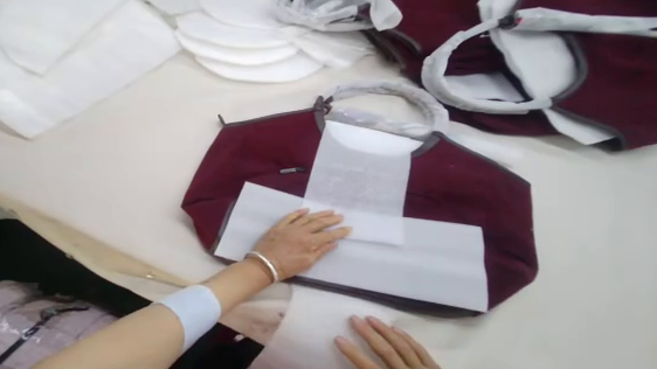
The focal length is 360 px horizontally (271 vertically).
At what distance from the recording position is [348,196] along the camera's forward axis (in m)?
0.569

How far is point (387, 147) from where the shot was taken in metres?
0.621

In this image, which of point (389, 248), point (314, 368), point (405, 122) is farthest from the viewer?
point (405, 122)

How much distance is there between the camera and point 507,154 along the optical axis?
71.7cm

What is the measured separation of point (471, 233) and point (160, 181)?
46.1 centimetres

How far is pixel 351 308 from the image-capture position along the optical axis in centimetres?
46.0

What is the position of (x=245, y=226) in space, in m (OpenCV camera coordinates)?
(-0.115, 0.077, 0.489)

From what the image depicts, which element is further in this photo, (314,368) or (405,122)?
(405,122)

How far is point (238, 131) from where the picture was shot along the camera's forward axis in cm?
58.9

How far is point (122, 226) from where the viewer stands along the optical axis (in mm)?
491

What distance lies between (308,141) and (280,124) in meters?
0.062

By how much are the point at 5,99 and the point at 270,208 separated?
0.514 meters

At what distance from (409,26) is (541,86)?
0.274 metres

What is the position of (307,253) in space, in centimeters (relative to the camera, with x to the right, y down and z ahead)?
(-3.1, 11.4, 46.2)

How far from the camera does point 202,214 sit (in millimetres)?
484

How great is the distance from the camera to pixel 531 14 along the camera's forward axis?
26.97 inches

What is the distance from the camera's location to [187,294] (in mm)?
350

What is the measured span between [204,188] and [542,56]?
660 millimetres

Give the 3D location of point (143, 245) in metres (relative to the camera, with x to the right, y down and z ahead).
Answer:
(-0.267, 0.118, 0.485)

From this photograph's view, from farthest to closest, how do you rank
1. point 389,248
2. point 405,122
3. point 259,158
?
point 405,122, point 259,158, point 389,248

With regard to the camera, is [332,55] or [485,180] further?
[332,55]

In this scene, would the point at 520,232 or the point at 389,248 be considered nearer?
the point at 389,248

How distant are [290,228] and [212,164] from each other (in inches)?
7.20
